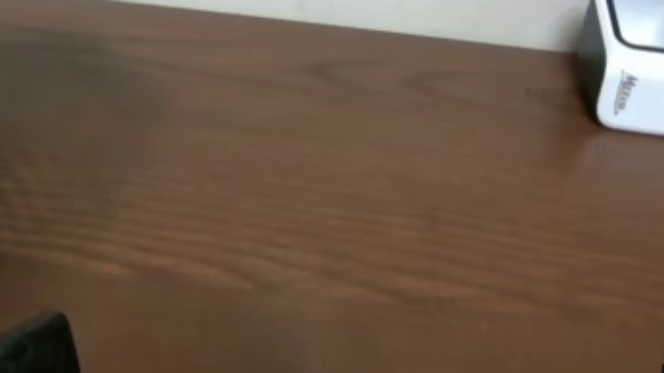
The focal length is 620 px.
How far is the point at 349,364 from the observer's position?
0.953 ft

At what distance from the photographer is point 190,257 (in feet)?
1.10

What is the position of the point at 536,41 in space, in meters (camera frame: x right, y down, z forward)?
(0.200, -0.142, 0.587)

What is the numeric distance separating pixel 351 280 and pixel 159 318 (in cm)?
9.6

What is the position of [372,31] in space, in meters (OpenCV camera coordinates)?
(0.039, -0.148, 0.581)

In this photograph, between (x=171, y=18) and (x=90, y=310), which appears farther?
(x=171, y=18)

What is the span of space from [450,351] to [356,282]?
0.197ft

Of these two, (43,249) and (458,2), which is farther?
(458,2)

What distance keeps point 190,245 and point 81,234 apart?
0.06 meters

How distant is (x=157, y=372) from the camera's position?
11.04 inches

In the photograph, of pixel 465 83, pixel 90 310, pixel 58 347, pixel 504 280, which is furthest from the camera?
pixel 465 83

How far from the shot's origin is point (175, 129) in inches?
16.88

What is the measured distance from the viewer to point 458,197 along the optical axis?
39.2 cm

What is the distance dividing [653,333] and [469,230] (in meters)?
0.11

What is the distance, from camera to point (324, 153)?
41.7 cm

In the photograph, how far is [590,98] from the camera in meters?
0.50

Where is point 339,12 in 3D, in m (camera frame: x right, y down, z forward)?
(0.008, -0.168, 0.586)

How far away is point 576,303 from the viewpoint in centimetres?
32.9

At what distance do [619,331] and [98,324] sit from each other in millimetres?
254

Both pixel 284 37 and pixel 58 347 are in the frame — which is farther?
pixel 284 37

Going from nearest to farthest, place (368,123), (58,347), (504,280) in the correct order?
(58,347) → (504,280) → (368,123)

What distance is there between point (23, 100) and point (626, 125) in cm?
44.8

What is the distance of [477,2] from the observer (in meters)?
0.57
